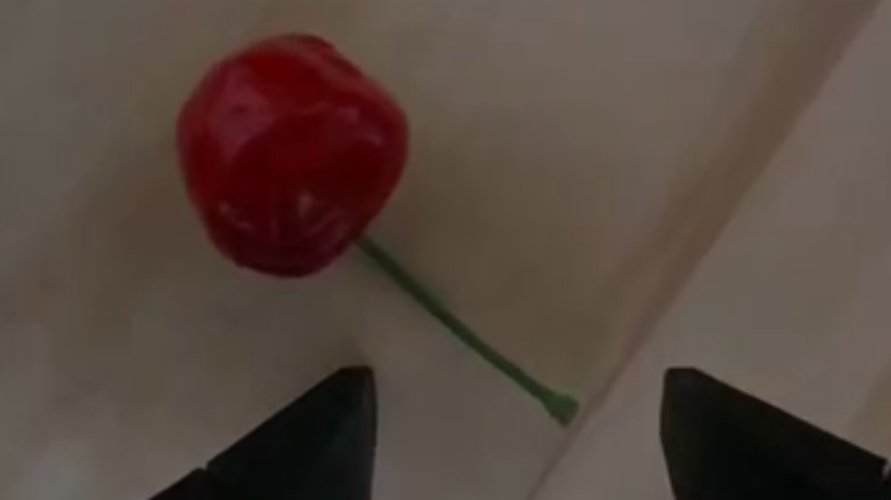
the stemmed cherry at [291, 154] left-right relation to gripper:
left
